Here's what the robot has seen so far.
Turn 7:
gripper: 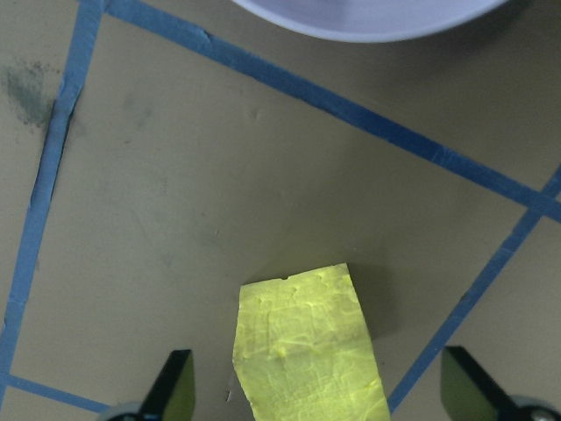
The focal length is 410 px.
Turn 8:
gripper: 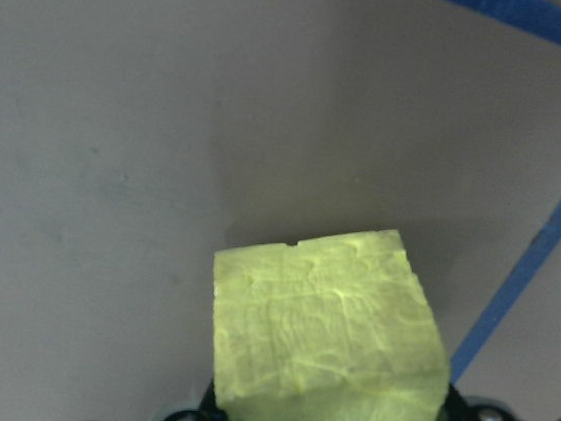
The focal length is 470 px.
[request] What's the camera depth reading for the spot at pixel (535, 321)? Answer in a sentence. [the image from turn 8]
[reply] It's 7.7 inches away.
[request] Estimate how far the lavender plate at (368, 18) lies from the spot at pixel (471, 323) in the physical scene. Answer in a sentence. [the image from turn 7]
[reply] It comes to 7.3 inches.
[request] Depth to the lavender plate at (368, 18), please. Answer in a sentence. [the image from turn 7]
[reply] Its depth is about 6.6 inches.
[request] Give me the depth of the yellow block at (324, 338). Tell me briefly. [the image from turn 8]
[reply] Approximately 4.9 inches.
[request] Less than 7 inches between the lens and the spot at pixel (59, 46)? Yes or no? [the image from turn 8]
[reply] yes
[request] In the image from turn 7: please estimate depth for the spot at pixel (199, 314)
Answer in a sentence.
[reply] It's roughly 9.5 inches from the lens.
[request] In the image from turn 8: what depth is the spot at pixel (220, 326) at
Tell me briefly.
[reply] Around 5.1 inches.
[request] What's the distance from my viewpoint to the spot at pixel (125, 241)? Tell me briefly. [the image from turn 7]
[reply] Somewhere near 8.7 inches.
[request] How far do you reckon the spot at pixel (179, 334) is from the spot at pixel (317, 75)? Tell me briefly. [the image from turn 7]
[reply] About 6.6 inches.
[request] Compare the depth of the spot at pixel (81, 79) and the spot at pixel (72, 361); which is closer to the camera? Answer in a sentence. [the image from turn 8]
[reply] The nearer one is the spot at pixel (81, 79).
